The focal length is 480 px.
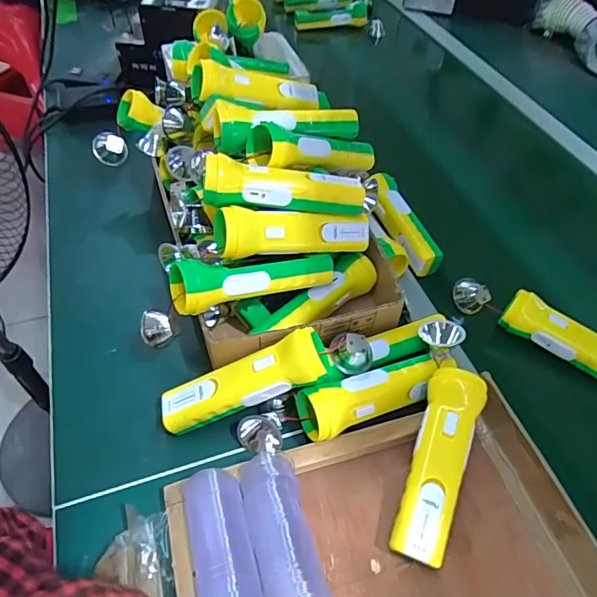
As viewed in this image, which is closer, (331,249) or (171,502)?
(171,502)

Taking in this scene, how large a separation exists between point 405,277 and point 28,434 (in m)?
1.15

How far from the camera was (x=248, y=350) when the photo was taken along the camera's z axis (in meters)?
0.45

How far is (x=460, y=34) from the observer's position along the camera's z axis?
3.878ft

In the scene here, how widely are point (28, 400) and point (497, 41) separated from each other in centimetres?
150.4

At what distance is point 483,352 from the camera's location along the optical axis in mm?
605

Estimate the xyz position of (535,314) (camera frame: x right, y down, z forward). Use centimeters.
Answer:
(26.8, 1.8, 54.1)

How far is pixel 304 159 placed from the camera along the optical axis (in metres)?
0.53

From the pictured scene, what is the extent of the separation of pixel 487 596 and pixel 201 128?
0.56 meters

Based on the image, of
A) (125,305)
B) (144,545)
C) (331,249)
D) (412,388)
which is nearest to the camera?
(144,545)

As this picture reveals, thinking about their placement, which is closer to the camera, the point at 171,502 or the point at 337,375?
the point at 171,502

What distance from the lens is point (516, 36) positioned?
1163mm

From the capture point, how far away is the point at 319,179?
1.612 ft

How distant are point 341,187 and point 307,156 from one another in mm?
64

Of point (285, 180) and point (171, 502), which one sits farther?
point (285, 180)

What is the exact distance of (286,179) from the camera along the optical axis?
1.596 feet

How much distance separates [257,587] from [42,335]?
1.37m

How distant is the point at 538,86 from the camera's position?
3.641 feet

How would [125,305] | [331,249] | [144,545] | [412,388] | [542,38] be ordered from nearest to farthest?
[144,545] → [412,388] → [331,249] → [125,305] → [542,38]

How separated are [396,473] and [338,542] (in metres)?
0.08

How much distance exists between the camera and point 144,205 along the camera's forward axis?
2.200ft

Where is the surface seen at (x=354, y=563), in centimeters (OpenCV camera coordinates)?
(4.6, 22.1, 40.0)

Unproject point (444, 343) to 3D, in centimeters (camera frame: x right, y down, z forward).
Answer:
(14.4, 4.5, 47.3)
